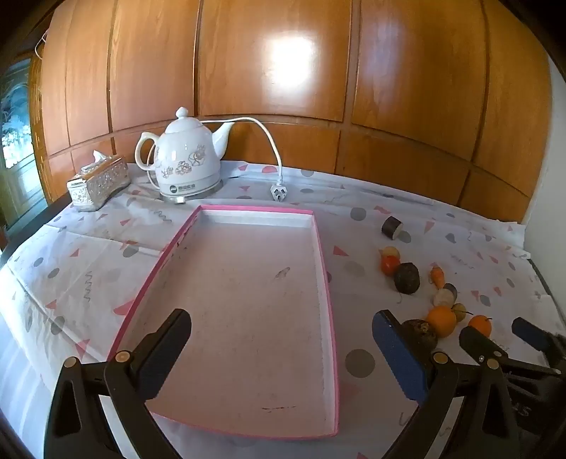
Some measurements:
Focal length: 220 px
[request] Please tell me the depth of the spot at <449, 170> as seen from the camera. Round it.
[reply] Roughly 0.43m
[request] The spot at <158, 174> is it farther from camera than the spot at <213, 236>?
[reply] Yep
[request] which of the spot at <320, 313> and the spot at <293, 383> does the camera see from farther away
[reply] The spot at <320, 313>
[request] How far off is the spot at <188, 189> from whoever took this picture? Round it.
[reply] Roughly 0.41m
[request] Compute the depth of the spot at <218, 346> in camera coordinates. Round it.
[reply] Roughly 0.18m
